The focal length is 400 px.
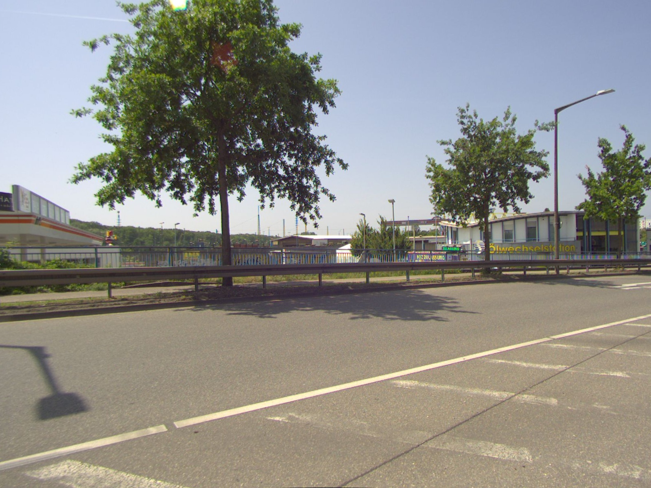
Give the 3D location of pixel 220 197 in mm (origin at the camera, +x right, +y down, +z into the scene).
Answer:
(-2902, -1250, 11153)

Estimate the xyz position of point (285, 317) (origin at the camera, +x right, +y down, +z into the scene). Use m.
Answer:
(-0.79, 1.40, 7.91)

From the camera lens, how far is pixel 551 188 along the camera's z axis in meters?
21.1

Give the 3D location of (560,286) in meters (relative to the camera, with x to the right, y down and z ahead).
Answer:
(8.75, 1.50, 14.79)

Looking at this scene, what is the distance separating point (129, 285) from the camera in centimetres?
1189

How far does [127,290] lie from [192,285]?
1926 millimetres

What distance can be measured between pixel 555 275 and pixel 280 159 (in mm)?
14819

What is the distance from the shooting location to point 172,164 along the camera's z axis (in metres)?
12.0

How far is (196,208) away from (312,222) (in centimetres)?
403

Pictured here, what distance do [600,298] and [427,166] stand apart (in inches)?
349

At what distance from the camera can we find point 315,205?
13.8 m

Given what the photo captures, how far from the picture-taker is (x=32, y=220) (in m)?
17.0

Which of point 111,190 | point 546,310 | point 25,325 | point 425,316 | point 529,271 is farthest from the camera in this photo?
point 529,271

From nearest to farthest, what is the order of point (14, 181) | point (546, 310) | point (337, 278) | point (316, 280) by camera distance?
1. point (546, 310)
2. point (316, 280)
3. point (337, 278)
4. point (14, 181)

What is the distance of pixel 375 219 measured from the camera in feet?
149

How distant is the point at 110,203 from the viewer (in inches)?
429

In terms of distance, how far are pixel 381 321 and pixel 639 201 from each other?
2434cm

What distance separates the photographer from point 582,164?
83.7ft

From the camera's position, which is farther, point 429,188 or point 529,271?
point 529,271

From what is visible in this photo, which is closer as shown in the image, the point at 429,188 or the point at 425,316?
the point at 425,316

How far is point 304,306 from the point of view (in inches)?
366

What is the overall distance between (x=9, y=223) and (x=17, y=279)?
1053 centimetres

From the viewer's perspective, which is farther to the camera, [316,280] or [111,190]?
[316,280]
